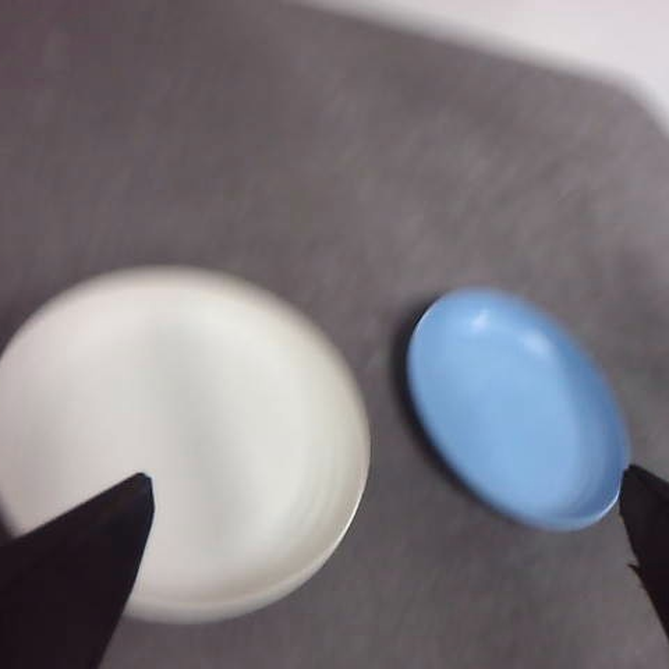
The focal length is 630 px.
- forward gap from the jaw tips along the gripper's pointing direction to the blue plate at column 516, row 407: 35.1 cm
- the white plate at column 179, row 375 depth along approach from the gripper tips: 25.1 cm
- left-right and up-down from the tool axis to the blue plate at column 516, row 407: 10.1 cm to the right and 16.2 cm down
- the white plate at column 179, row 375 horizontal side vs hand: left
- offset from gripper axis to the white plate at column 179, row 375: 13.0 cm to the left and 8.8 cm down
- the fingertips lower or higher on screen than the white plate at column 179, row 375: lower
